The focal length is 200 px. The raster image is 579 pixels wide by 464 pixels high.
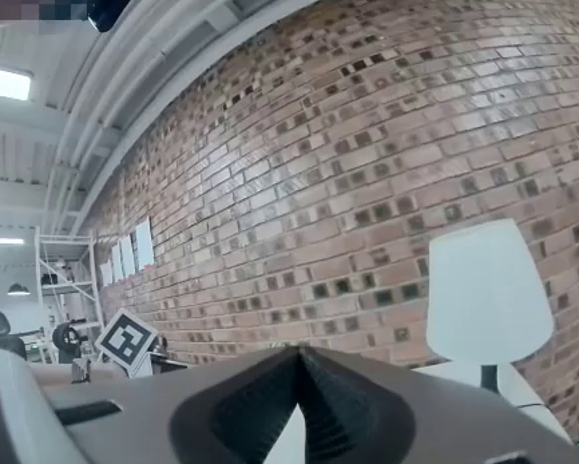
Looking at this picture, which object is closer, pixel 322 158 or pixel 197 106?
pixel 322 158

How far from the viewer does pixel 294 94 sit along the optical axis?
694 millimetres

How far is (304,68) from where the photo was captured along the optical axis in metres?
0.69

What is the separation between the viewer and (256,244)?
72.1 centimetres

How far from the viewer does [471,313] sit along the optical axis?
0.634 feet

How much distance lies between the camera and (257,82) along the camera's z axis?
0.78 m

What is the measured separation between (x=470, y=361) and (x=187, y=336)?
1070 millimetres

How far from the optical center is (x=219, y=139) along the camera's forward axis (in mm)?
843

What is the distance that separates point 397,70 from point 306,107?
34.5 cm

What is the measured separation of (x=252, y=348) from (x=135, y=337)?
0.60 m

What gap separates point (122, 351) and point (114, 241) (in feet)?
5.46

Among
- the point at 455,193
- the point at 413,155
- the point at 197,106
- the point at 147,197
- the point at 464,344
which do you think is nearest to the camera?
the point at 464,344

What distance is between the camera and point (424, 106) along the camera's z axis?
0.49m

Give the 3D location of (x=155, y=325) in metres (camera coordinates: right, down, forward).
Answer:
(-0.798, 0.545, 1.007)

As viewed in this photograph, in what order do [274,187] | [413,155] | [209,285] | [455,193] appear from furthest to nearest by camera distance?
1. [209,285]
2. [274,187]
3. [413,155]
4. [455,193]

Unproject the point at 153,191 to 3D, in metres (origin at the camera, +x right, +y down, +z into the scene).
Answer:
(-0.809, -0.243, 1.069)

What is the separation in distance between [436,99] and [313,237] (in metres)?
0.59

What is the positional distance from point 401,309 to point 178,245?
3.177 ft

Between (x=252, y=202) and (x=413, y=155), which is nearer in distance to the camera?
(x=413, y=155)

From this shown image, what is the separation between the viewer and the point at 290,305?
2.121 feet

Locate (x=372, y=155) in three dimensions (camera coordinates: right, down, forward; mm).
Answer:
(247, -231, 560)

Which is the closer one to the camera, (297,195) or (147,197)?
(297,195)

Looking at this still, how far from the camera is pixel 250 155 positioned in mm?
759
